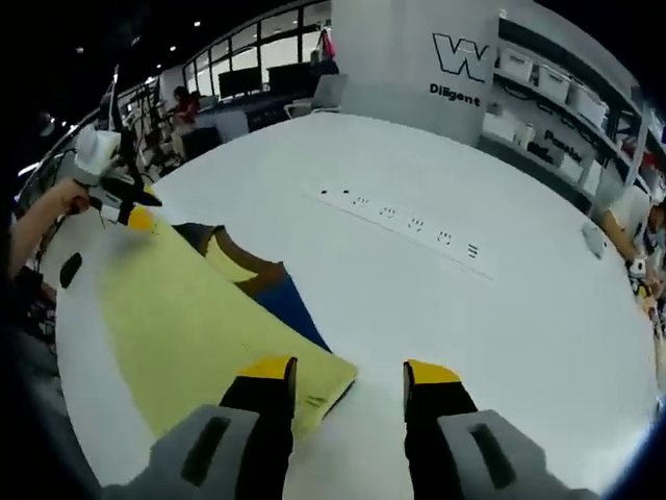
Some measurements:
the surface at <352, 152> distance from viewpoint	44.6 centimeters
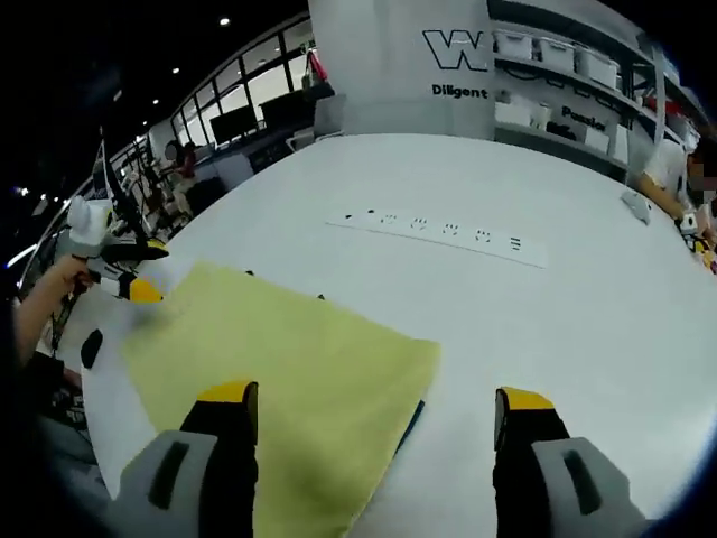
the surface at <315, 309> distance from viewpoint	21.5 centimeters
